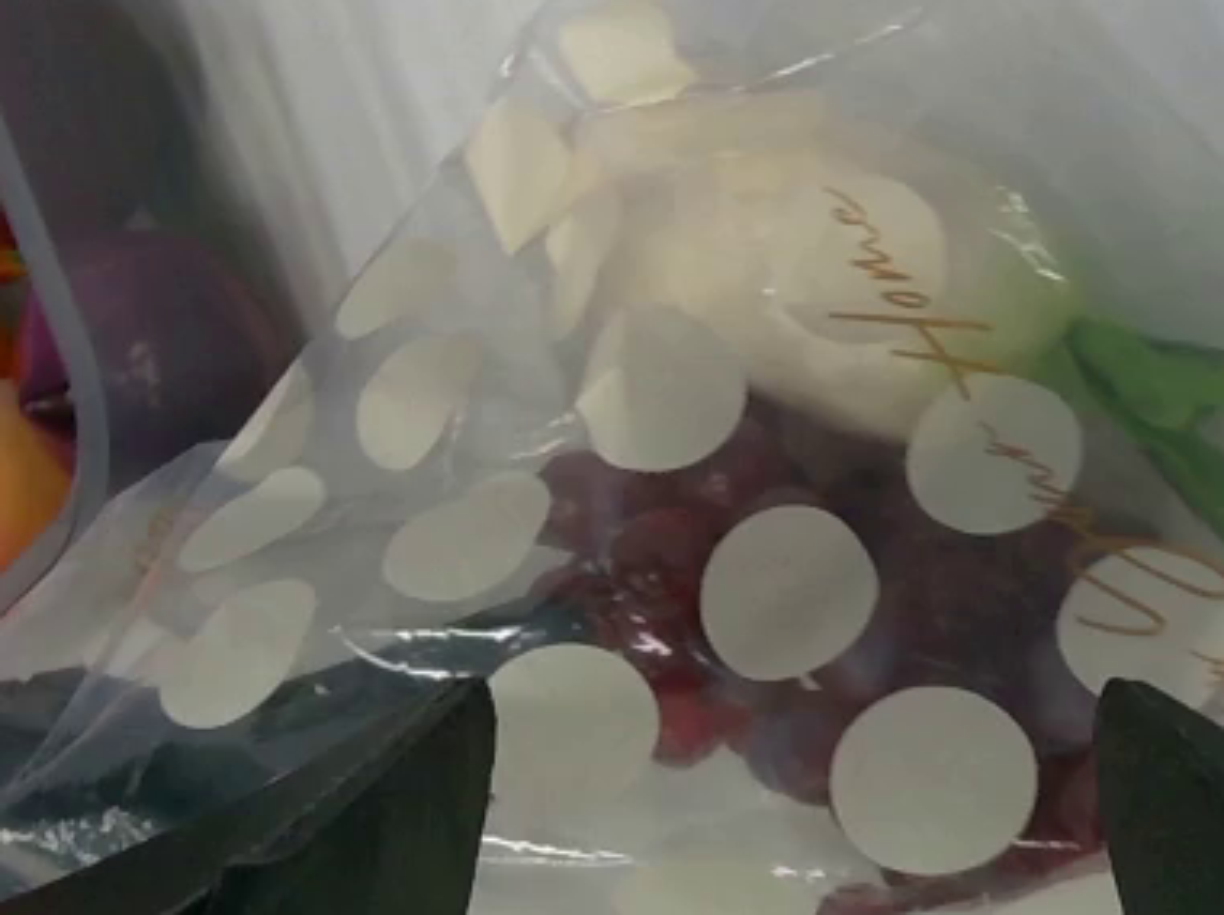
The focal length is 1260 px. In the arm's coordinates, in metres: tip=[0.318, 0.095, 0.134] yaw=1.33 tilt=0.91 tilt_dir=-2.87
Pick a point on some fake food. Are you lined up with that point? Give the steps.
Fake food: pixel (952, 614)
Where the gripper would land if lowered vertically: (951, 647)
Offset right in the image ≈ -0.001 m
Offset up in the image ≈ 0.004 m
Image right, in the arm's axes = (cos(yaw), sin(yaw)) = (cos(1.33), sin(1.33)) = (0.238, 0.971)
Image up, in the arm's axes = (-sin(yaw), cos(yaw)) = (-0.971, 0.238)
Move = offset right * image right + offset up * image up = -0.001 * (0.238, 0.971) + 0.004 * (-0.971, 0.238) = (-0.004, 0.000) m
Goal = tip + move = (0.318, 0.095) + (-0.004, 0.000) = (0.314, 0.095) m
Length of the move = sqrt((-0.004)^2 + 0.000^2) = 0.004 m
Lined up (within 0.02 m)? 0.004 < 0.02, so yes
